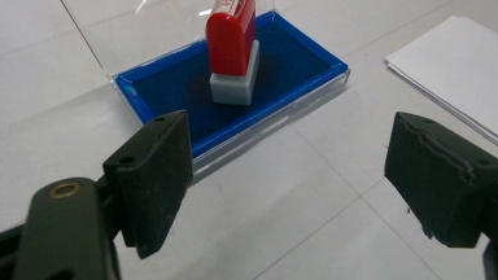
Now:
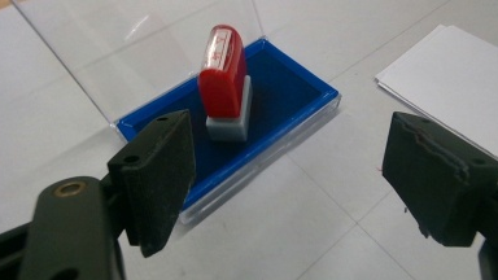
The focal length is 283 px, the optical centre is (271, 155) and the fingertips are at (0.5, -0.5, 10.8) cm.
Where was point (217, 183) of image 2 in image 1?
[215, 144]
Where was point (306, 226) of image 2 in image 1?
[307, 195]
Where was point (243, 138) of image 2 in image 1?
[246, 101]
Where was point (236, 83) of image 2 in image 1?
[246, 39]
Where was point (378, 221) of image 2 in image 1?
[382, 195]
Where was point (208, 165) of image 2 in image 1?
[208, 125]
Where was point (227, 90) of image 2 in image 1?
[236, 40]
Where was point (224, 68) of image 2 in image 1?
[234, 14]
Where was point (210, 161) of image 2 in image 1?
[211, 121]
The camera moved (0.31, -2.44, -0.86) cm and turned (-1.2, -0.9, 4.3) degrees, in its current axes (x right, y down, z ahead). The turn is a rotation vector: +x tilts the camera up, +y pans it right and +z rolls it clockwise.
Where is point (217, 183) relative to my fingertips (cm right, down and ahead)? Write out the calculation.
In image 1: (215, 144)
Lens distortion: small
Corrected for the turn = (215, 144) rotated by (1.2, 0.9, -4.3) degrees = (219, 142)
Disparity in y = 142 − 183 = -41 px
Pixels from centre = 142 − 155 = -13 px
Depth = (focal length × move down − pixels from centre × move ahead) / disparity = (283 × (-2.44) − (-13) × (-0.86)) / (-41) = (-690.52 − 11.18) / (-41) = -701.7 / (-41) = 17.1 cm
Right of the camera = (x − centre x) × depth / focal length = (217 − 271) × 17.1 / 283 = -3.3 cm
Down from the camera = (y − centre y) × depth / focal length = (183 − 155) × 17.1 / 283 = 1.7 cm
Offset = (right, down, depth) − fingertips = (-3.3, 1.7, 17.1) − (0.5, -0.5, 10.8) = (-3.8, 2.2, 6.3) cm
Between the fingers? no
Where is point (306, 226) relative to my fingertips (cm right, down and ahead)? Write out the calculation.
In image 1: (307, 195)
Lens distortion: small
Corrected for the turn = (307, 195) rotated by (1.2, 0.9, -4.3) degrees = (314, 186)
Disparity in y = 186 − 226 = -40 px
Pixels from centre = 186 − 155 = 31 px
Depth = (focal length × move down − pixels from centre × move ahead) / disparity = (283 × (-2.44) − 31 × (-0.86)) / (-40) = (-690.52 − (-26.66)) / (-40) = -663.86 / (-40) = 16.6 cm
Right of the camera = (x − centre x) × depth / focal length = (306 − 271) × 16.6 / 283 = 2.1 cm
Down from the camera = (y − centre y) × depth / focal length = (226 − 155) × 16.6 / 283 = 4.2 cm
Offset = (right, down, depth) − fingertips = (2.1, 4.2, 16.6) − (0.5, -0.5, 10.8) = (1.6, 4.7, 5.8) cm
Between the fingers? no
